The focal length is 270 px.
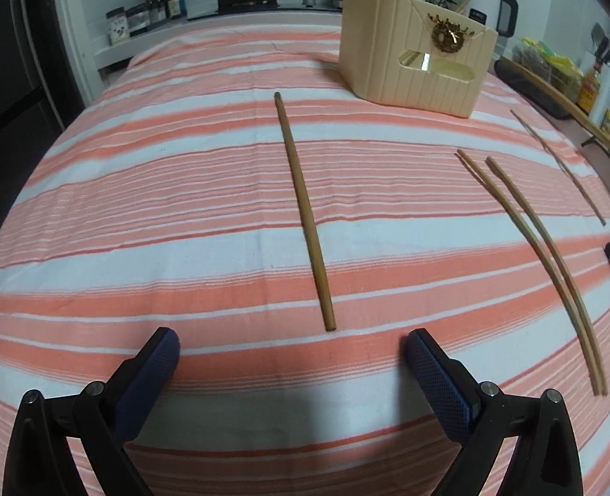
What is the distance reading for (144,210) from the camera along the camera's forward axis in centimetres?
14.8

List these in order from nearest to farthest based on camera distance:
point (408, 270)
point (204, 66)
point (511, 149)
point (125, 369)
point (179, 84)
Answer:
1. point (125, 369)
2. point (408, 270)
3. point (511, 149)
4. point (179, 84)
5. point (204, 66)

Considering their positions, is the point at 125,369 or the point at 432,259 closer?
the point at 125,369

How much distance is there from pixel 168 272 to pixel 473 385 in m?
0.141

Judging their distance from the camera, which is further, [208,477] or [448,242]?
[448,242]

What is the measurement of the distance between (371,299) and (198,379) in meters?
0.085

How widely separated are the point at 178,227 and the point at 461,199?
18.7cm

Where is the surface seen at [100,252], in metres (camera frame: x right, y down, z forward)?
(-0.124, 0.002, 0.128)

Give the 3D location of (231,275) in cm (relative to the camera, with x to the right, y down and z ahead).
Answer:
(-3.5, 1.3, 12.5)

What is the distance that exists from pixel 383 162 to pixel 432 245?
7.4 cm

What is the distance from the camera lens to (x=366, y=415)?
9.1cm

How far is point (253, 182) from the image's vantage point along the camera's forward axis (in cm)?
16.3

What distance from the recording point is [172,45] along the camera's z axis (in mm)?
410

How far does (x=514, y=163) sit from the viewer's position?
8.26 inches

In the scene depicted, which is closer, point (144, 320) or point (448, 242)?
point (144, 320)

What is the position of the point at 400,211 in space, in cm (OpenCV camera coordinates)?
(5.8, -2.2, 15.5)

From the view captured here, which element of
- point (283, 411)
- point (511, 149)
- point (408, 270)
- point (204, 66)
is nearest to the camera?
point (283, 411)

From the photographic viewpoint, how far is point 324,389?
97mm

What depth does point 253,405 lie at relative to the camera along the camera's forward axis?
92mm

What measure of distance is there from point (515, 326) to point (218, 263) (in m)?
0.168

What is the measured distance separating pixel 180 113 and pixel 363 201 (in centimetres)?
19.9

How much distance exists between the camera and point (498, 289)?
126 mm

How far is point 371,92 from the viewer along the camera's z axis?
0.237 m
